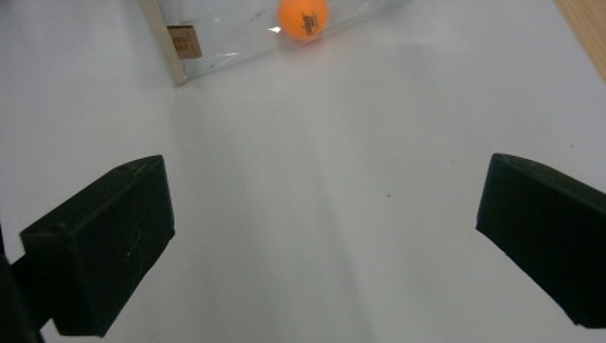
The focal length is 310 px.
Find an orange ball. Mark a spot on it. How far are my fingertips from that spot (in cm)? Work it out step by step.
Where the fingertips would meet: at (327, 189), depth ~ 11.2 cm
Orange ball: at (310, 17), depth ~ 24.8 cm
Ahead = object depth - fingertip depth = 24.8 - 11.2 = 13.6 cm
Right of the fingertips ~ -0.2 cm
Down from the fingertips ~ -12.9 cm
Distance = sqrt(ahead**2 + right**2 + down**2) = sqrt(13.6**2 + (-0.2)**2 + (-12.9)**2) = 18.7 cm
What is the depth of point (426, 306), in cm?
22.7
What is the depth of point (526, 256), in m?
0.076
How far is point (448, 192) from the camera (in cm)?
24.3
